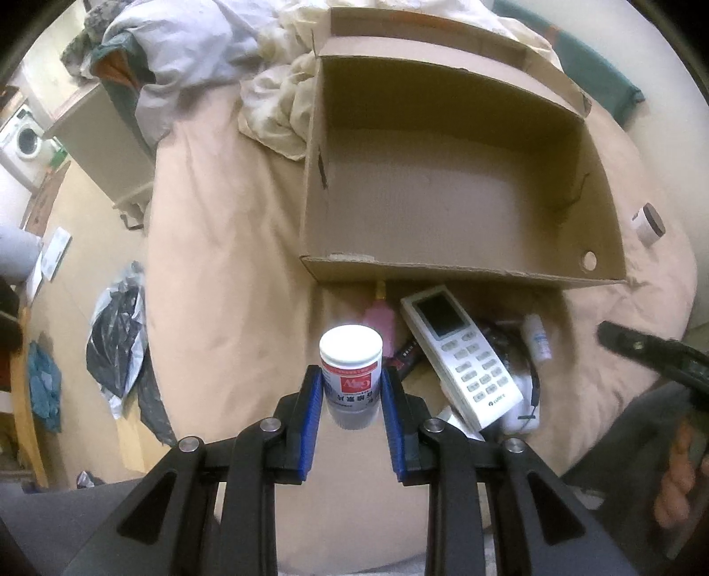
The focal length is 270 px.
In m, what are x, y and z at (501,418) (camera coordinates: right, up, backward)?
(0.125, -0.097, -0.188)

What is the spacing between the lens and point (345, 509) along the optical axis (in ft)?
0.569

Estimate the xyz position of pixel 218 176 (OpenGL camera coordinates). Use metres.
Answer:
(-0.157, 0.147, -0.269)

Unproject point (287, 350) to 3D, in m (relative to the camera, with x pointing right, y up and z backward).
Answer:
(-0.052, -0.040, -0.213)

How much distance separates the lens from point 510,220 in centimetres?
25.3

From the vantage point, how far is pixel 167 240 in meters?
0.246

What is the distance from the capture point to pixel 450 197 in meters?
0.255

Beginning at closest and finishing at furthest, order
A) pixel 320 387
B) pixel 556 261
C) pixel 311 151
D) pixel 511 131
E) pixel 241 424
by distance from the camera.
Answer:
pixel 320 387, pixel 311 151, pixel 241 424, pixel 511 131, pixel 556 261

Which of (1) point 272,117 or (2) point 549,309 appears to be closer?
(2) point 549,309

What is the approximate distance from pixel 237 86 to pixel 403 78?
35.3 cm

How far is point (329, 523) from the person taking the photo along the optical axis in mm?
168

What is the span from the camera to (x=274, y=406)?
0.653ft

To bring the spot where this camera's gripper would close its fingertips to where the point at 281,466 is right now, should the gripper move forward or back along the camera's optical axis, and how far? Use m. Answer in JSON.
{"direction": "back", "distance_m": 0.065}

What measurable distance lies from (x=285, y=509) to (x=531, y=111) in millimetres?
435

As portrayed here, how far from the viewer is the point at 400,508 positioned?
0.175 meters

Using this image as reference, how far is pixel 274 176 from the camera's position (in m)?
0.269

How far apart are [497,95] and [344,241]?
214 millimetres

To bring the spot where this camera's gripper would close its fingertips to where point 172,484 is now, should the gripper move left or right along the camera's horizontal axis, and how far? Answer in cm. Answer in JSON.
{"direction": "left", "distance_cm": 5.0}

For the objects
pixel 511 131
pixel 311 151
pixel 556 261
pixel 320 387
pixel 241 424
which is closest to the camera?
pixel 320 387

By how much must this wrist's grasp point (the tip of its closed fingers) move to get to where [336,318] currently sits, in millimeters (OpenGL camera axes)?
(-13, 21, -93)

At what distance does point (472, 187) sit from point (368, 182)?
0.376 feet

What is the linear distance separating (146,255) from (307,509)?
1.021ft

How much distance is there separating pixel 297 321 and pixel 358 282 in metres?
0.061

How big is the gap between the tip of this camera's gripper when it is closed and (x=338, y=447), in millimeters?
100

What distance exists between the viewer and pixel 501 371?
176mm

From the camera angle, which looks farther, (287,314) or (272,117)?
(272,117)

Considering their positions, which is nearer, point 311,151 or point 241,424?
point 311,151
